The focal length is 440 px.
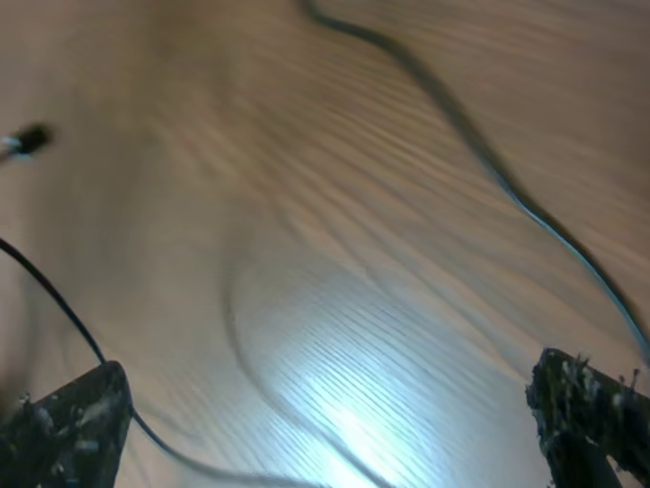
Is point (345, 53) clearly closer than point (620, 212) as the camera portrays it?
No

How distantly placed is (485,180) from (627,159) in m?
0.07

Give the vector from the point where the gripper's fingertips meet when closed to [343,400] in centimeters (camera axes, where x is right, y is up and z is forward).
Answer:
(1.4, -6.8, 19.4)

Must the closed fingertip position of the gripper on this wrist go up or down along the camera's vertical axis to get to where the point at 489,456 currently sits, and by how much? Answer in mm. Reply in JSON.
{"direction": "down", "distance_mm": 83}

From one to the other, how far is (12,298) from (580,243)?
560mm

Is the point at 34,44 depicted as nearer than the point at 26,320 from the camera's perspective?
No

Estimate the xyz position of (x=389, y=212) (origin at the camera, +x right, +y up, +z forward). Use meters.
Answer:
(0.041, 0.021, 0.283)

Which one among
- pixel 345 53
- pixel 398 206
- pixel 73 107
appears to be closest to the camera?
pixel 398 206

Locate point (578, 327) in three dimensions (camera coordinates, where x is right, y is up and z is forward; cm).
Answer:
(13.2, -4.3, 22.9)

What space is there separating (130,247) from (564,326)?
1.152ft

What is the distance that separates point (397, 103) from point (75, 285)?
362 millimetres

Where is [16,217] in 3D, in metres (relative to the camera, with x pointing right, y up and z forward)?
(-0.360, 0.031, 0.503)

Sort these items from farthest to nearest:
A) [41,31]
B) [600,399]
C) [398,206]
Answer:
[41,31], [398,206], [600,399]

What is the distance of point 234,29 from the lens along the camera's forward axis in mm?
360

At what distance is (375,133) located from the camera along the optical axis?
292mm

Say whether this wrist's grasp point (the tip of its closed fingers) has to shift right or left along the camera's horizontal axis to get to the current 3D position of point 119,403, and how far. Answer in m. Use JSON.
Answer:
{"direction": "left", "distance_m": 0.045}

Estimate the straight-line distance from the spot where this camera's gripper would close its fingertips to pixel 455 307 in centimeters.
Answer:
18.2

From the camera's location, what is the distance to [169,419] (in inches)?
14.24

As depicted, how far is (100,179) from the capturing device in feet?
1.41

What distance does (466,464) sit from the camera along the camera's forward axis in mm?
250

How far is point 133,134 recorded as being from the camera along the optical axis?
0.41 metres

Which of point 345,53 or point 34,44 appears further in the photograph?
point 34,44

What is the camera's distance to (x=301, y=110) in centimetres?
32.2

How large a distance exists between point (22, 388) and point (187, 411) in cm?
25.1

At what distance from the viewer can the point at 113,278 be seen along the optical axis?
410 mm

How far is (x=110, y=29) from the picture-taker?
1.456 feet

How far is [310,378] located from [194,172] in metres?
0.20
